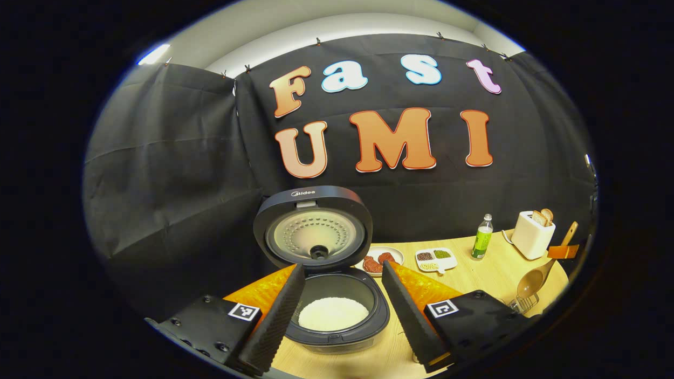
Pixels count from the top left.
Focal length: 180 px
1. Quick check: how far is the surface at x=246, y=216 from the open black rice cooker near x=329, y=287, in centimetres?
About 73.8 centimetres.
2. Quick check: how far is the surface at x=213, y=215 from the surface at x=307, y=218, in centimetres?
About 67.1 centimetres.
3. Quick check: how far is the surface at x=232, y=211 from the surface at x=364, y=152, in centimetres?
About 76.4 centimetres.
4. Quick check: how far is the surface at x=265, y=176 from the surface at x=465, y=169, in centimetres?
About 111.2 centimetres.
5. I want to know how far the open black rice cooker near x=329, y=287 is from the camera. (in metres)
0.381 metres, roughly.
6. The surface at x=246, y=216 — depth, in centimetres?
Its depth is about 90.0 centimetres.
